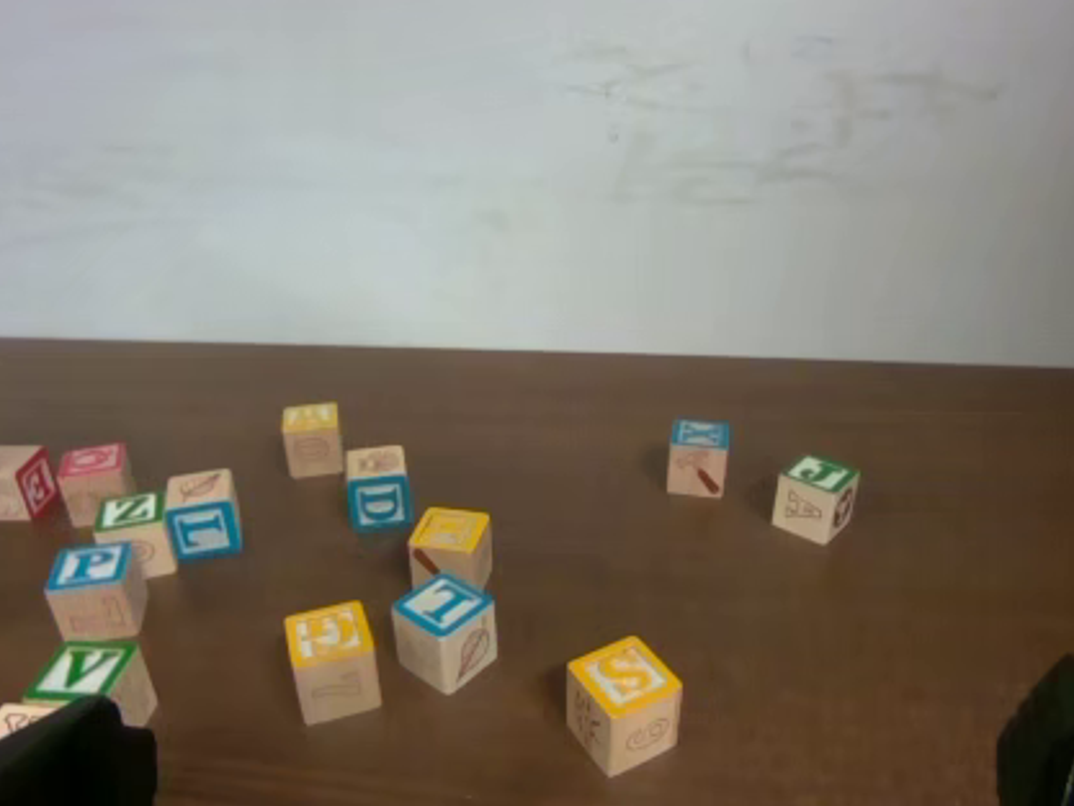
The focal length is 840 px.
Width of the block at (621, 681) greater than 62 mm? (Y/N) N.
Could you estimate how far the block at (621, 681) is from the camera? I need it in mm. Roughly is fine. 300 mm.
